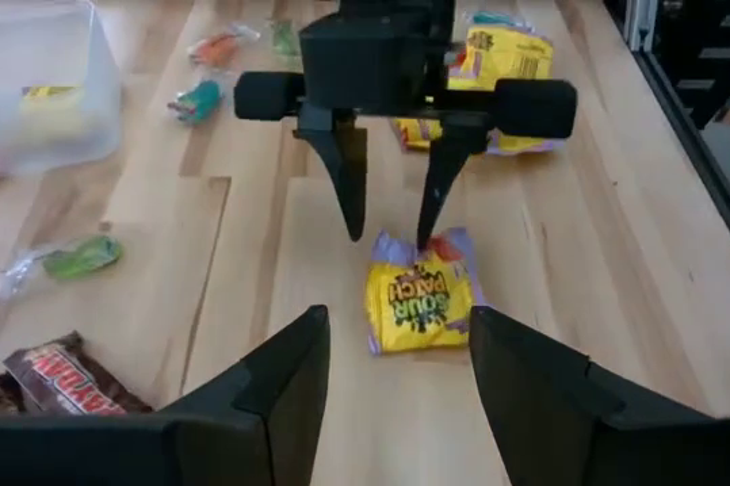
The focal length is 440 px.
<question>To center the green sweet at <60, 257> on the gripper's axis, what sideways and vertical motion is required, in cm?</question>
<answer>20.9 left, then 4.9 down</answer>
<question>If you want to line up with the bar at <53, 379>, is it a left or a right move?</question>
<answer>left</answer>
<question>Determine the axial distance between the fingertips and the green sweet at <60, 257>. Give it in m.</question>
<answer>0.170</answer>
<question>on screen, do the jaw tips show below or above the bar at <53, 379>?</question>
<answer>above</answer>
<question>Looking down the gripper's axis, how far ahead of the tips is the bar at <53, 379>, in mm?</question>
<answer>92</answer>
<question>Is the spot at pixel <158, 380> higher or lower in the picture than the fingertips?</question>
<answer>lower</answer>
